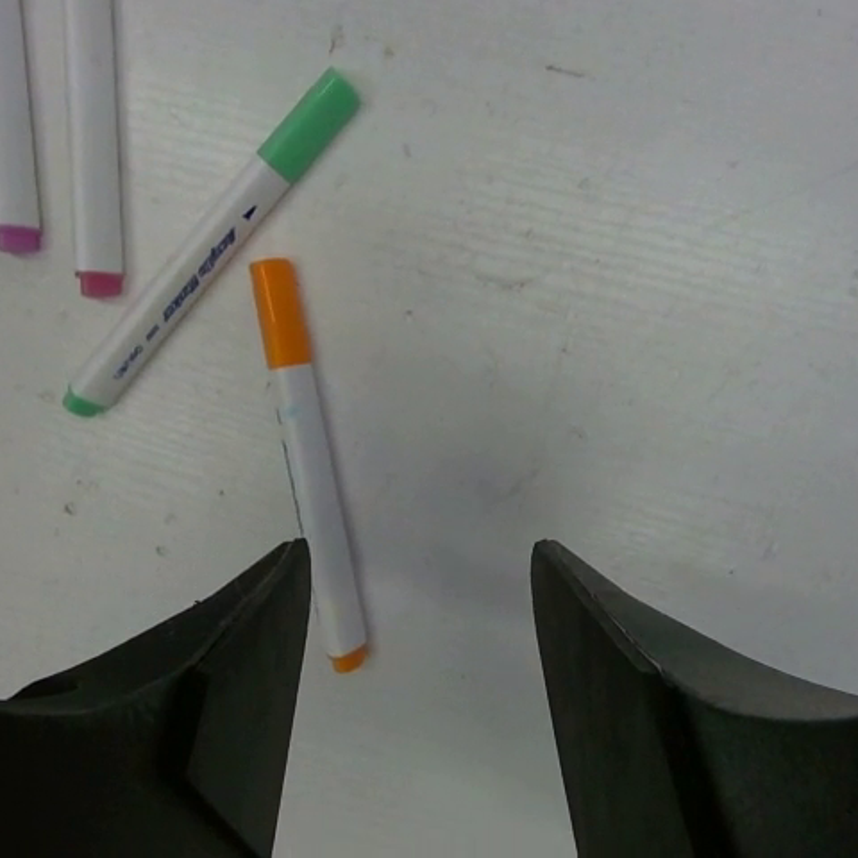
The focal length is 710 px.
Query: How much length does the green cap seen at (326,108) have? (Unit: mm)
Result: 30
Query: Looking at the picture, what's the actual width of the green cap seen at (326,108)? (Unit: mm)
Result: 13
Query: Can you estimate how far the white pen seen at (0,40) is from the orange cap seen at (274,276)? (Unit: mm)
Result: 101
Query: Where along the depth axis is the white pen seen at (0,40), counting from the camera? (Unit: mm)
Result: 194
